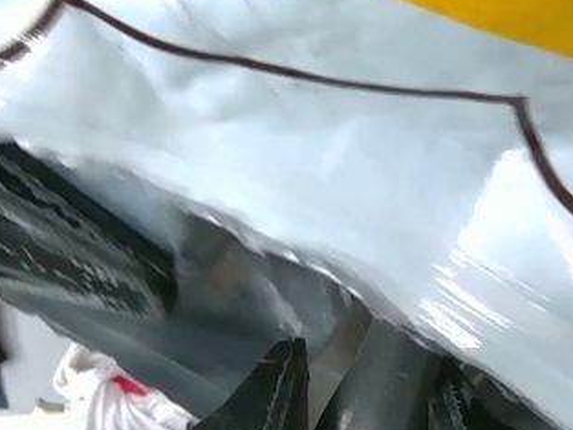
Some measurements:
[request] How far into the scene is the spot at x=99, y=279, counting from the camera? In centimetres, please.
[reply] 12.3 centimetres
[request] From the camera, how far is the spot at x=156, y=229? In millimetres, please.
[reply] 123 millimetres
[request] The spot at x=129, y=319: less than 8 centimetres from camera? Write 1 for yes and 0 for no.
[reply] 0
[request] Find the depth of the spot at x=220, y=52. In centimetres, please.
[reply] 8.7 centimetres
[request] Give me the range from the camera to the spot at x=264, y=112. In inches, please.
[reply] 3.6 inches
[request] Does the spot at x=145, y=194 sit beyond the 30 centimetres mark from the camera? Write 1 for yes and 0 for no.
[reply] 0
